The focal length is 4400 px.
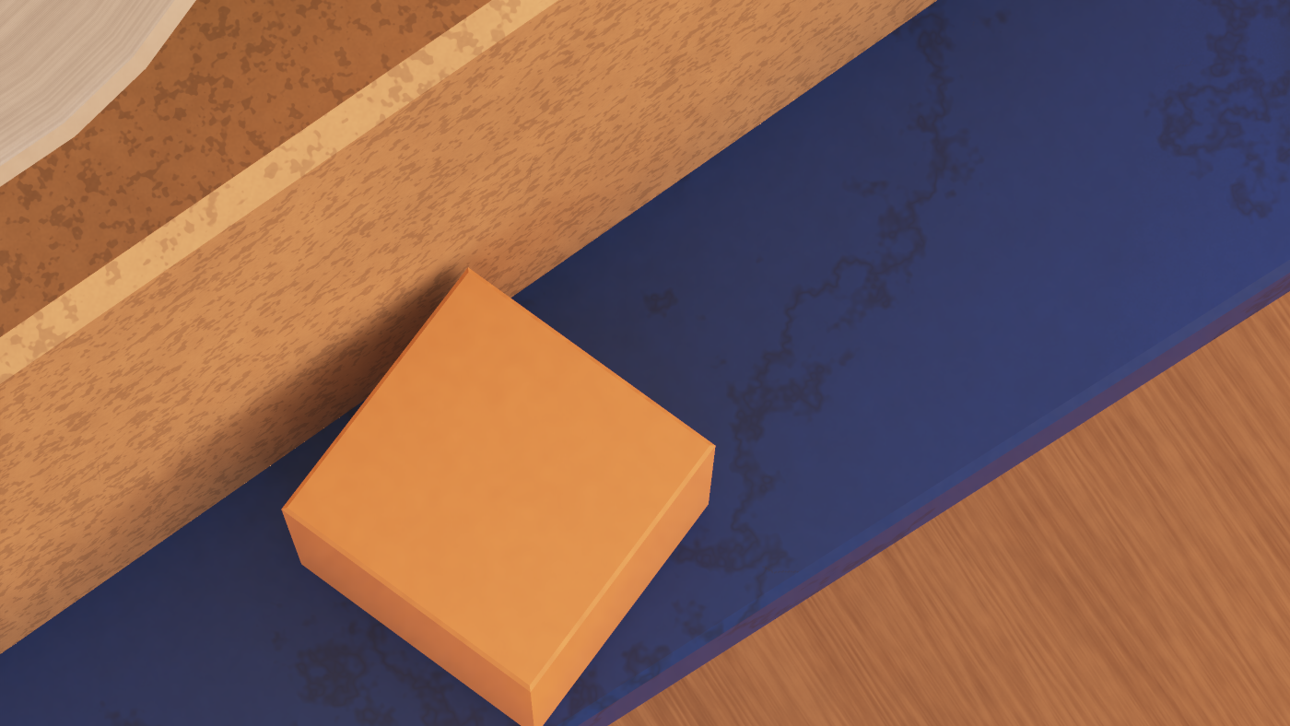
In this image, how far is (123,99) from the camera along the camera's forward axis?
89.0cm

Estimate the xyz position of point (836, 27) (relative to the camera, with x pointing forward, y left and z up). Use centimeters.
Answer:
(86.3, -3.8, 6.6)

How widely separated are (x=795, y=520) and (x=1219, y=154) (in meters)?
0.115

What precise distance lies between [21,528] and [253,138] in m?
0.126

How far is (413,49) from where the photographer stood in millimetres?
893

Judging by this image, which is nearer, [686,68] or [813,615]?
[686,68]

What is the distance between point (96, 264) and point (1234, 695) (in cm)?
71.3

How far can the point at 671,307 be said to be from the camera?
2.901ft

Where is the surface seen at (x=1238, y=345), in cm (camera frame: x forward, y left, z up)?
(153.7, -20.7, 0.6)

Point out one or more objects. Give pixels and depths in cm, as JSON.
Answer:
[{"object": "cube", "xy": [500, 500], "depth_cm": 81.6}]

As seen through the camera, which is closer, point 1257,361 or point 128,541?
point 128,541

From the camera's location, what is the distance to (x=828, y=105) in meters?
0.894

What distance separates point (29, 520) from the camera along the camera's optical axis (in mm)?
791

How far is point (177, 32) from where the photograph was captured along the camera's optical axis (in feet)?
2.930

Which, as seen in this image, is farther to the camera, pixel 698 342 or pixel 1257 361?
pixel 1257 361

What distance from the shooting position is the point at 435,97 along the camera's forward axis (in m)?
0.723

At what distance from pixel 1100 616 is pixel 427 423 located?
72.7cm

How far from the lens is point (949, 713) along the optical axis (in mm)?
1506
